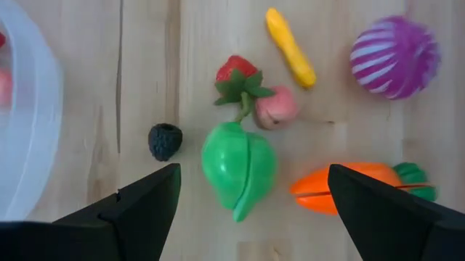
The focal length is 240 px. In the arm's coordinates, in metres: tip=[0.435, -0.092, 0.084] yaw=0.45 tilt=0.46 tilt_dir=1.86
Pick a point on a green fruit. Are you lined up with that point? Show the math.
Green fruit: pixel (238, 168)
Spot straight below the gripper: (249, 171)
Offset right in the picture ≈ -0.006 m
Offset up in the picture ≈ 0.001 m
Picture right, in the arm's axes = (cos(yaw), sin(yaw)) = (cos(0.45), sin(0.45)) = (0.900, 0.435)
Picture up, in the arm's axes = (-sin(yaw), cos(yaw)) = (-0.435, 0.900)
Move = offset right · picture right + offset up · picture up = -0.006 · (0.900, 0.435) + 0.001 · (-0.435, 0.900) = (-0.006, -0.002) m
Goal = tip + move = (0.435, -0.092) + (-0.006, -0.002) = (0.429, -0.094) m
Length of the move = √((-0.006)² + (-0.002)²) = 0.006 m
Lined up (within 0.02 m)? 0.006 < 0.02, so yes
